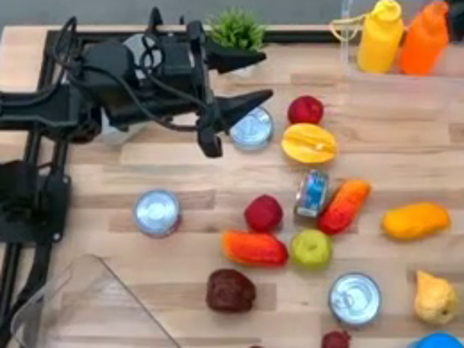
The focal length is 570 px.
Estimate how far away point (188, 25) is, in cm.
74.5
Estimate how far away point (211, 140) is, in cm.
66.8
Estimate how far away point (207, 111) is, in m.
0.694
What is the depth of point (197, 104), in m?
0.717
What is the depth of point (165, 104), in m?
0.712
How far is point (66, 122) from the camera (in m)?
0.704
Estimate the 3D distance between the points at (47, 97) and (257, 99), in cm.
26.5
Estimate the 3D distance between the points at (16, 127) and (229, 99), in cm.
27.0
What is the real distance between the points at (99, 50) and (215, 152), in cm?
18.1
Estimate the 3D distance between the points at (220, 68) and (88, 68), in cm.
18.1
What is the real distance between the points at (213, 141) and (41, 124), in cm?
22.2
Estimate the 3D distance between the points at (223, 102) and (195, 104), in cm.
4.3
